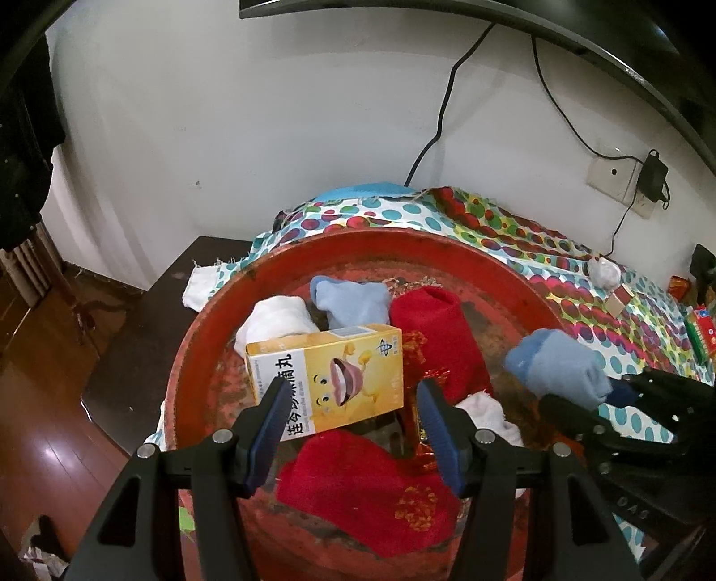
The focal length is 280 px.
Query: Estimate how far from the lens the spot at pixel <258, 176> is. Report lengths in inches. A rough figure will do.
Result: 18 in.
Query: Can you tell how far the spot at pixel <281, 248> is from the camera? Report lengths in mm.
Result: 247 mm.
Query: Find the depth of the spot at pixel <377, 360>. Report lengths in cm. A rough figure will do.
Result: 15 cm.
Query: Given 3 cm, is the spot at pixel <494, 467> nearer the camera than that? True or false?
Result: False.
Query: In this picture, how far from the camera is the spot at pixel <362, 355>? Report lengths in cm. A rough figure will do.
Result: 14 cm.
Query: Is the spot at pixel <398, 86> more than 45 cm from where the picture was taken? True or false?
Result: False.
